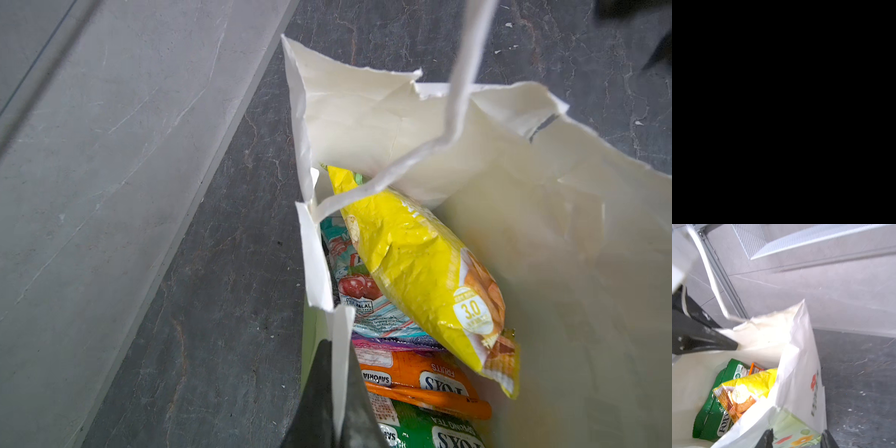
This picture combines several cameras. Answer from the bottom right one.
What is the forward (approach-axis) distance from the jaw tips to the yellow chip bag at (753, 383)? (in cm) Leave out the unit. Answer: 9.2
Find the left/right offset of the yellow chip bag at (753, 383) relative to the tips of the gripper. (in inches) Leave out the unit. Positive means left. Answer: 2.2
